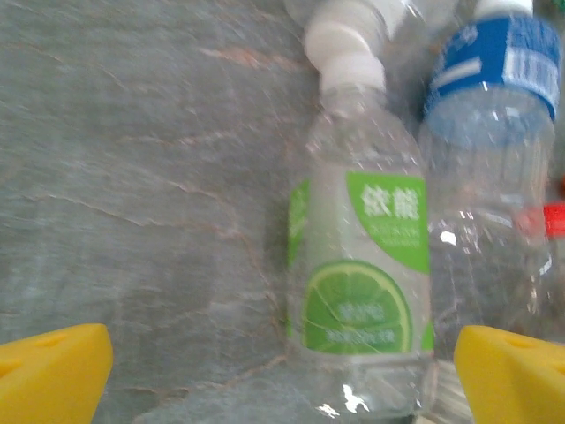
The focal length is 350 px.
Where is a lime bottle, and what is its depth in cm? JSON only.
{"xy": [362, 333], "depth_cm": 13.0}
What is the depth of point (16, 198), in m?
0.158
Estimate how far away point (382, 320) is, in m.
0.133
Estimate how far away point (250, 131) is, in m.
0.192
